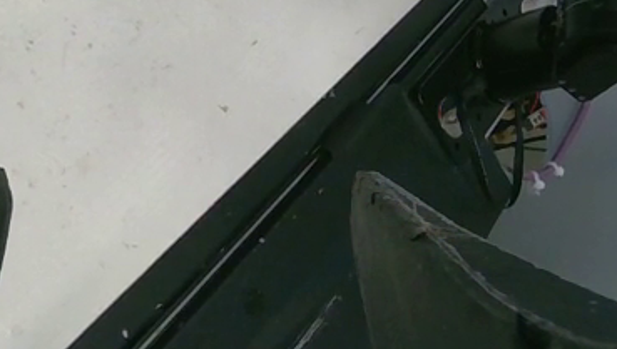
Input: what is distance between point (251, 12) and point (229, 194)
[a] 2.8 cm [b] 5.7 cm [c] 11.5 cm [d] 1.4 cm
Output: c
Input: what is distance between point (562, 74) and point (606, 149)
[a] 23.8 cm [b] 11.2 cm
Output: a
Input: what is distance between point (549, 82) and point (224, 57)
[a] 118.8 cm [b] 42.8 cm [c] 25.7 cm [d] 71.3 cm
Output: c
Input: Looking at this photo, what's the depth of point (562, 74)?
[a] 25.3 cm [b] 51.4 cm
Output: b
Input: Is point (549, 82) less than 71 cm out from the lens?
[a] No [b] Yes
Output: b
